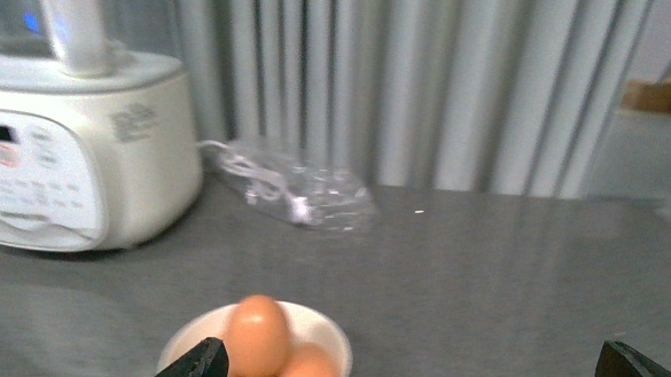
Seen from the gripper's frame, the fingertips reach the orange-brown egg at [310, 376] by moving 4.6 cm left, 14.9 cm down and 14.0 cm forward.
